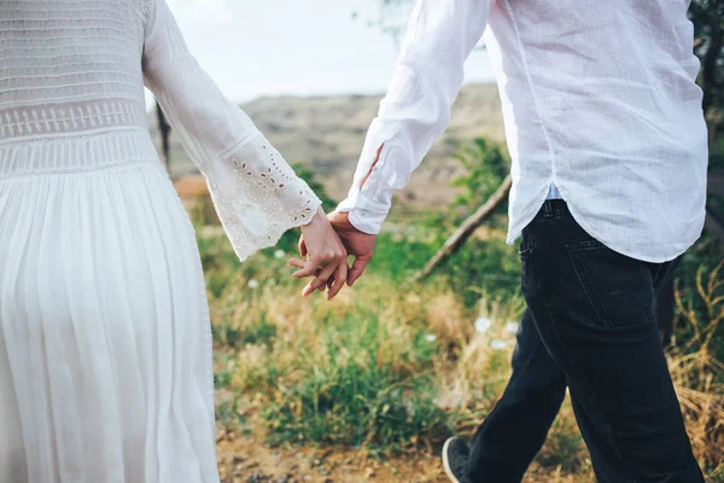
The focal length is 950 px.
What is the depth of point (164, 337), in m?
1.752
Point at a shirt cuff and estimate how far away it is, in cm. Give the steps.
Location: (365, 214)
Endpoints: (342, 202), (381, 222)
Size in pixels = √((381 − 342)² + (222 − 202)²) = 44 px
True size ≈ 9.5 cm
Depth = focal length × true size ÷ size in pixels = 950 × 9.5 ÷ 44 = 205.1 cm
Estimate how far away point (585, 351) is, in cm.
184.4
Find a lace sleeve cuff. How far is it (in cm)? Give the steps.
Location: (257, 195)
Endpoints: (234, 146), (278, 240)
Size in pixels = √((278 − 234)² + (240 − 146)²) = 104 px
True size ≈ 21.7 cm
Depth = focal length × true size ÷ size in pixels = 950 × 21.7 ÷ 104 = 198.2 cm
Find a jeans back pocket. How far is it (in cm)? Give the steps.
Location: (613, 284)
Endpoints: (574, 243), (648, 320)
Size in pixels = √((648 − 574)² + (320 − 243)²) = 107 px
True size ≈ 20.2 cm
Depth = focal length × true size ÷ size in pixels = 950 × 20.2 ÷ 107 = 179.3 cm
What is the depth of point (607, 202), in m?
1.810
